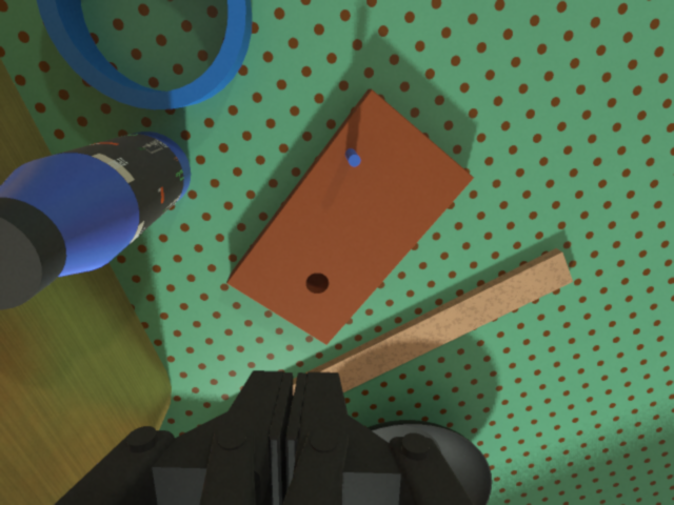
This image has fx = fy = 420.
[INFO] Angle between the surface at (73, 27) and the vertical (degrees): 0
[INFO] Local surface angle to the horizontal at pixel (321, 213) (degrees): 0
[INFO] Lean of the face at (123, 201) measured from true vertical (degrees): 1
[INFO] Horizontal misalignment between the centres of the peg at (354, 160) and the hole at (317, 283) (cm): 8.0
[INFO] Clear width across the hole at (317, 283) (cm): 1.4
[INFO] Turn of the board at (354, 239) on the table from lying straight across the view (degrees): 52
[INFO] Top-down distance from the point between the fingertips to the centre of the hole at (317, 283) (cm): 4.3
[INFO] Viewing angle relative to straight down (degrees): 22
